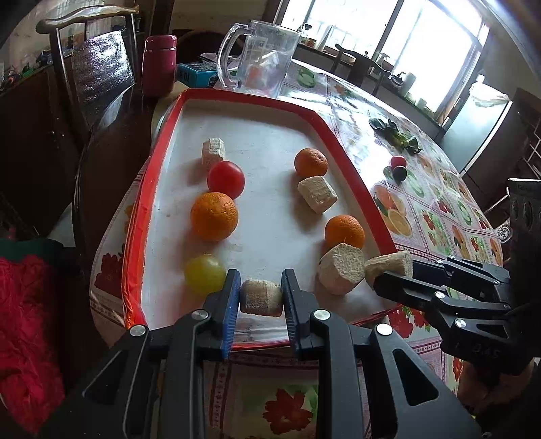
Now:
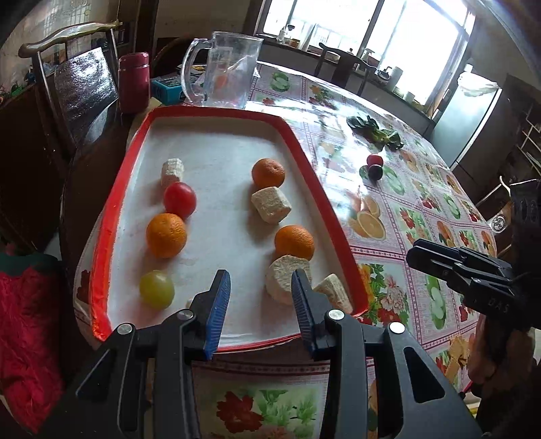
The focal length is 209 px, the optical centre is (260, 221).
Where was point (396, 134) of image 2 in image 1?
[414, 139]
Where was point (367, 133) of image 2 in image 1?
[388, 135]
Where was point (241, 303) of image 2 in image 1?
hidden
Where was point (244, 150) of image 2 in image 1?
[280, 139]
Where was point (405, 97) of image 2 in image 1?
[417, 103]
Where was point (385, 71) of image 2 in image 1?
[399, 76]
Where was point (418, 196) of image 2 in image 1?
[435, 200]
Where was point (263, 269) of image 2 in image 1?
[314, 257]
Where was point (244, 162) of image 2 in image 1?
[281, 151]
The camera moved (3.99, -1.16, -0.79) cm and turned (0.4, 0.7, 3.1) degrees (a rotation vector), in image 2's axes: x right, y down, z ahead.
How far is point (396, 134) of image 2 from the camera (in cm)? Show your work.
In image 1: (414, 139)
Lens distortion: too large to triangulate
Estimated depth ~ 44.6 cm
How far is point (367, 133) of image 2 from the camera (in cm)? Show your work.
In image 1: (388, 135)
Lens distortion: too large to triangulate
Estimated depth ~ 43.3 cm
